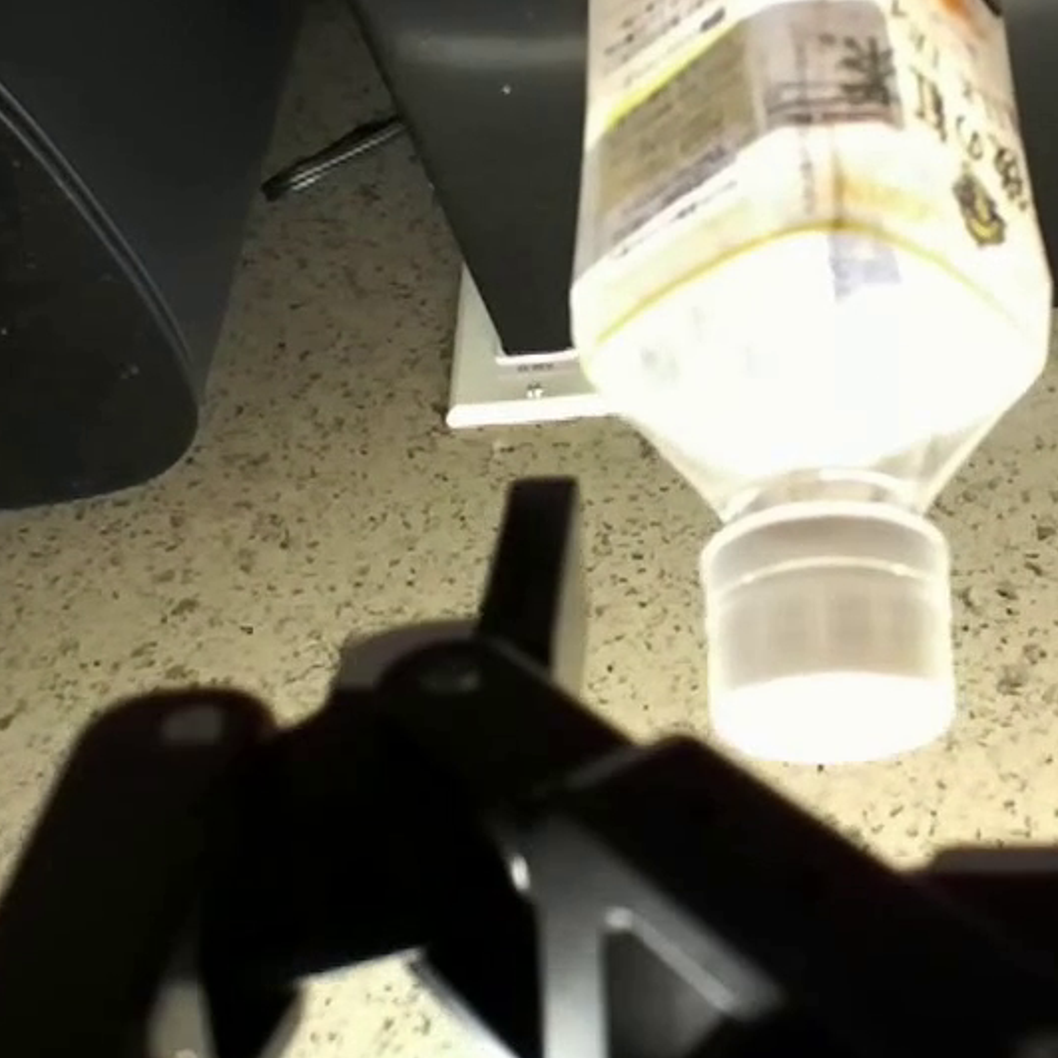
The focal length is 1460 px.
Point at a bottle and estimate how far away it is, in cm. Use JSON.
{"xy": [809, 242], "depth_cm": 18.1}
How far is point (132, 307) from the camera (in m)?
0.437
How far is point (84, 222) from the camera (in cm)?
40.8
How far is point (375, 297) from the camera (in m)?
0.591
